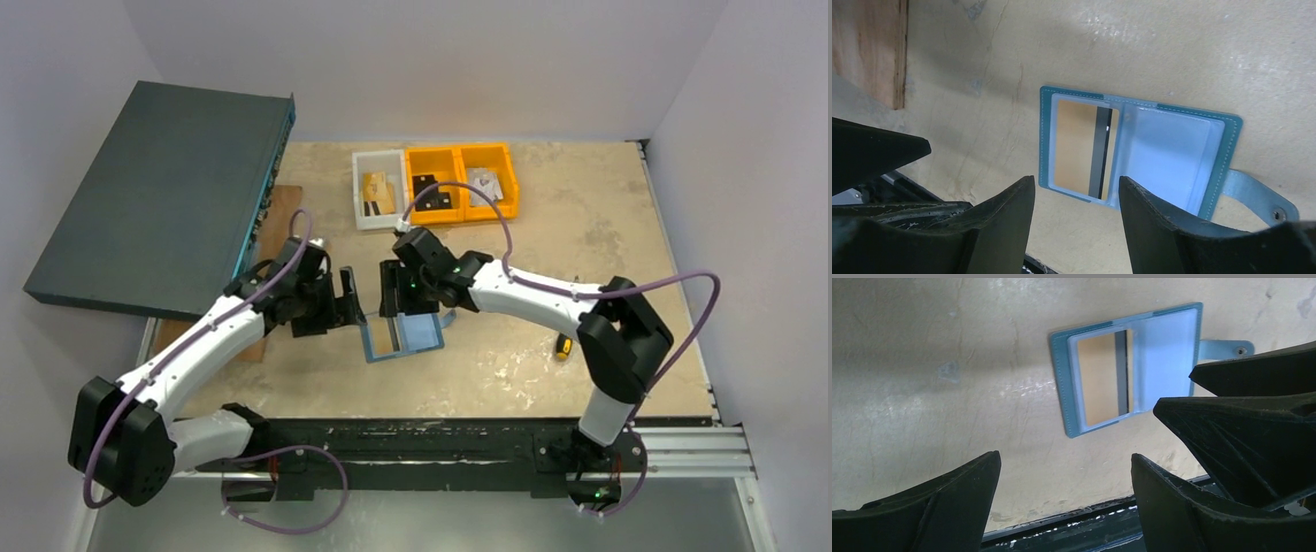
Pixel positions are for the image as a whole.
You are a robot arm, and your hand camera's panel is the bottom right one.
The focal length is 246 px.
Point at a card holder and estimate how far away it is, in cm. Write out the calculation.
Location: (1165, 352)
Edges: (1057, 386), (1253, 344)
Size in pixels = √((1253 − 1057)² + (386 − 344)²) = 200 px
Physical size ≈ 19.7 cm
Depth = focal length × physical size / size in pixels = 246 × 19.7 / 200 = 24.2 cm
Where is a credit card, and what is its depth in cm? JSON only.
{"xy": [1101, 378], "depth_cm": 23.6}
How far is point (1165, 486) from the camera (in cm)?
9.3
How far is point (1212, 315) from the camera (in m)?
0.258
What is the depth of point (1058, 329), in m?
0.203
